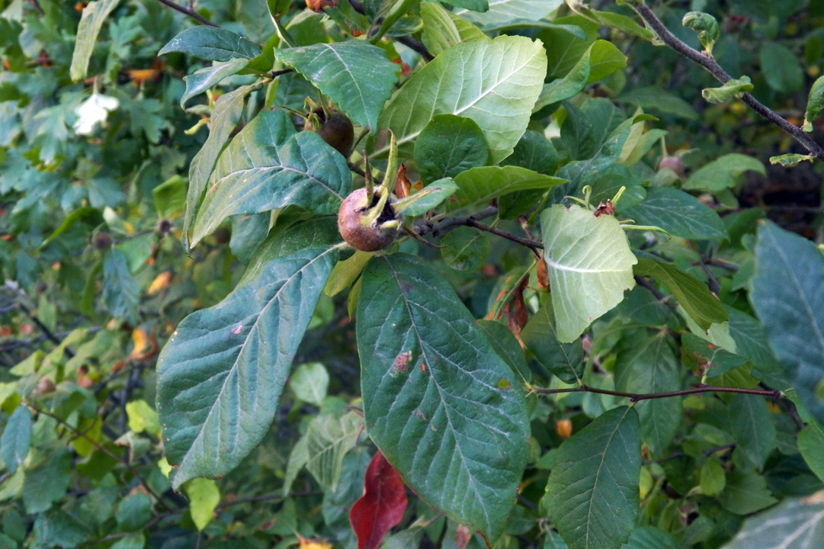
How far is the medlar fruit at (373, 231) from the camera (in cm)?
50.1
